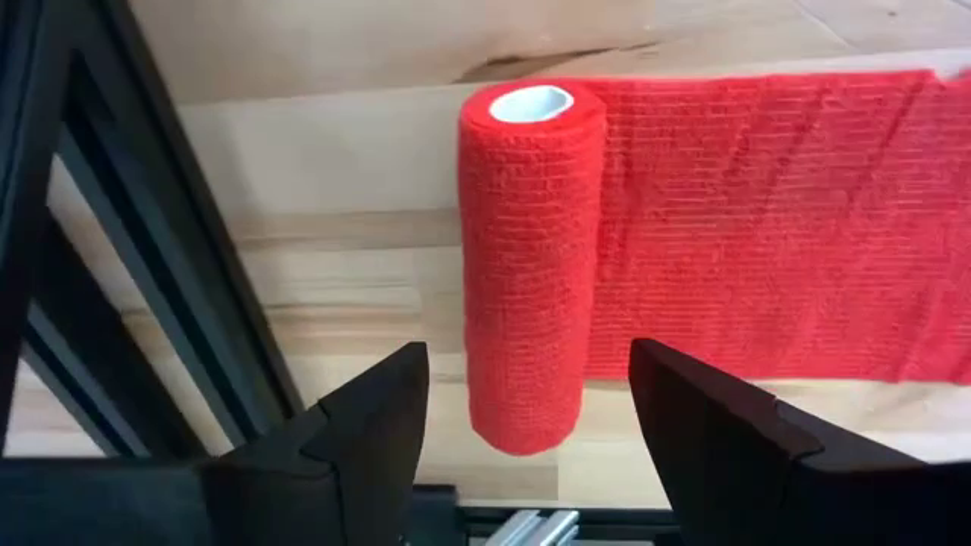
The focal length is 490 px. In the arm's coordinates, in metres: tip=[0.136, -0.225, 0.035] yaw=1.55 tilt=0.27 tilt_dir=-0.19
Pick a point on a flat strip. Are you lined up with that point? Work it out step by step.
Flat strip: at (759, 228)
Spot straight below the gripper: (533, 333)
Gap right in the picture ≈ 0.067 m
Gap up in the picture ≈ 0.008 m
Picture right, in the arm's axes = (cos(yaw), sin(yaw)) = (cos(1.55), sin(1.55)) = (0.021, 1.000)
Picture up, in the arm's axes = (-sin(yaw), cos(yaw)) = (-1.000, 0.021)
Move = gap right * picture right + gap up * picture up = 0.067 * (0.021, 1.000) + 0.008 * (-1.000, 0.021) = (-0.007, 0.067) m
Target = tip + move = (0.136, -0.225) + (-0.007, 0.067) = (0.129, -0.158) m
Distance to move = sqrt((-0.007)^2 + 0.067^2) = 0.067 m
Lined up (within 0.02 m)? 0.067 >= 0.02, so no
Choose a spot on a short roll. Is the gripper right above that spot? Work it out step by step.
Short roll: at (524, 258)
Spot straight below the gripper: (533, 333)
Gap right in the picture ≈ -0.002 m
Gap up in the picture ≈ 0.021 m
Picture right, in the arm's axes = (cos(yaw), sin(yaw)) = (cos(1.55), sin(1.55)) = (0.021, 1.000)
Picture up, in the arm's axes = (-sin(yaw), cos(yaw)) = (-1.000, 0.021)
Move = gap right * picture right + gap up * picture up = -0.002 * (0.021, 1.000) + 0.021 * (-1.000, 0.021) = (-0.021, -0.002) m
Target = tip + move = (0.136, -0.225) + (-0.021, -0.002) = (0.115, -0.227) m
Distance to move = sqrt((-0.021)^2 + (-0.002)^2) = 0.021 m
Lined up (within 0.02 m)? 0.021 >= 0.02, so no
